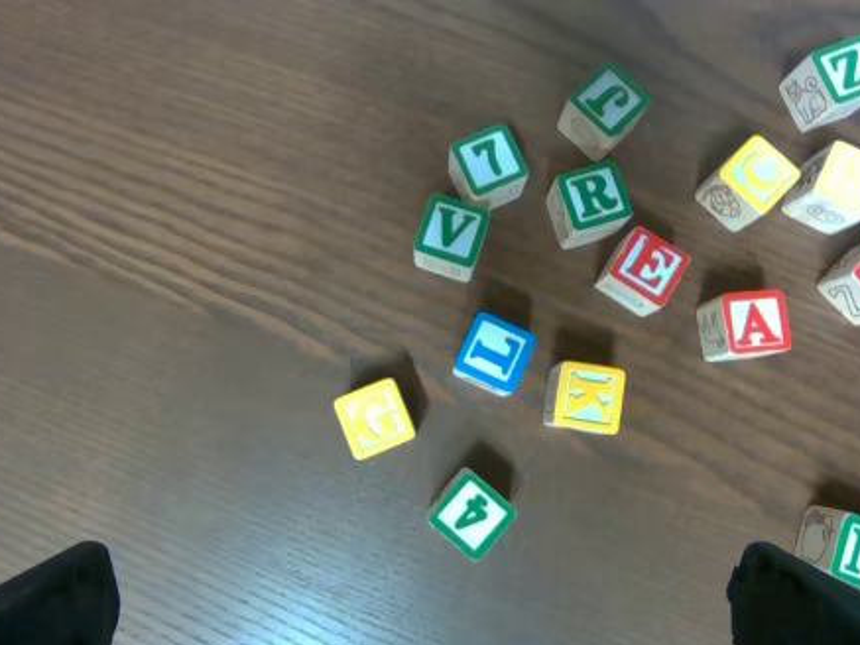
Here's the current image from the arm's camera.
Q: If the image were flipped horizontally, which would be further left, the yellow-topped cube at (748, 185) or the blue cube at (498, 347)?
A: the yellow-topped cube
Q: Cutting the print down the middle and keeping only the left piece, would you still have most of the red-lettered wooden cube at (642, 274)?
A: no
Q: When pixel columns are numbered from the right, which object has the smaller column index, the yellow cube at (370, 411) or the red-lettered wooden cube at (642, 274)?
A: the red-lettered wooden cube
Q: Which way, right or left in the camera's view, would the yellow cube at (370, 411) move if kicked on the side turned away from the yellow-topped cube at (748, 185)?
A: right
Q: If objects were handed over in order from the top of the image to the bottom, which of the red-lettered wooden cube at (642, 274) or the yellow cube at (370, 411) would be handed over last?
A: the yellow cube
